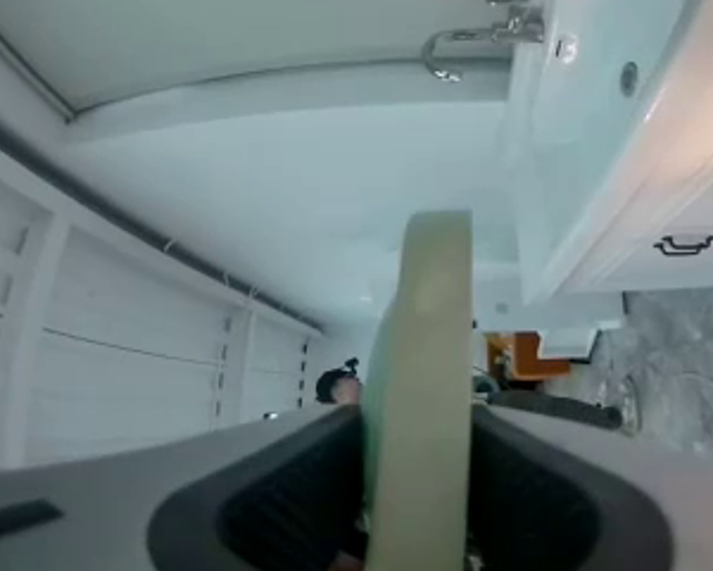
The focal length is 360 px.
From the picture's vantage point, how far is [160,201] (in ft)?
5.57

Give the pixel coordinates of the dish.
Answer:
(424, 339)

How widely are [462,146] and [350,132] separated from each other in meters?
0.36

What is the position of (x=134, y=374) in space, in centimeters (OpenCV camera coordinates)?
(-144.6, 60.6, 221.2)

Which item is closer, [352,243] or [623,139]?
[623,139]

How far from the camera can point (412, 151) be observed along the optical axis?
112.1 cm

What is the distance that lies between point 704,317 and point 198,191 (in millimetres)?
2171

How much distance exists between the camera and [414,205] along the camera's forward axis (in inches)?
58.84

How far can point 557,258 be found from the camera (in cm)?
61.9

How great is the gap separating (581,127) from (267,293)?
10.397 ft

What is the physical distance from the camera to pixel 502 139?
0.97m

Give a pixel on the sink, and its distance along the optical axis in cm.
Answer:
(635, 29), 41.6 cm

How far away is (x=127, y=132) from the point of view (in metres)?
1.15

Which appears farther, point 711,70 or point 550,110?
point 550,110

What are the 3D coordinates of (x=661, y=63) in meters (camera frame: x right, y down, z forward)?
(0.275, -0.195, 0.216)

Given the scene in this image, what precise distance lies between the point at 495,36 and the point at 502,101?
0.27 m

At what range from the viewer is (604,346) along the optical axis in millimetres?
1907

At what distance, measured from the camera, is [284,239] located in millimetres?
2024

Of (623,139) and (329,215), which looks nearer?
(623,139)
